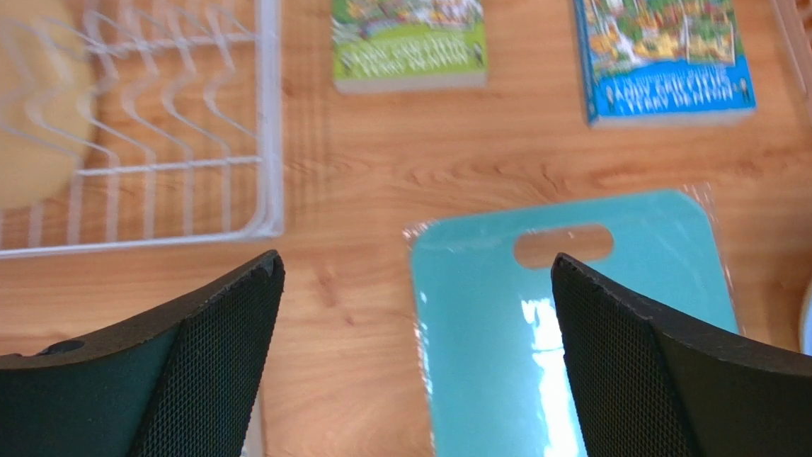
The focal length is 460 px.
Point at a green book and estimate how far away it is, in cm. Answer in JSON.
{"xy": [408, 23], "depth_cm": 39.4}
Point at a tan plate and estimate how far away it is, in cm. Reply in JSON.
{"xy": [27, 89], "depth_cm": 33.9}
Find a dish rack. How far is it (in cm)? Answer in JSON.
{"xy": [175, 8], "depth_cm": 42.2}
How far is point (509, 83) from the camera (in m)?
0.410
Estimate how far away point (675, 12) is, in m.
0.400
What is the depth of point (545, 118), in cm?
40.3
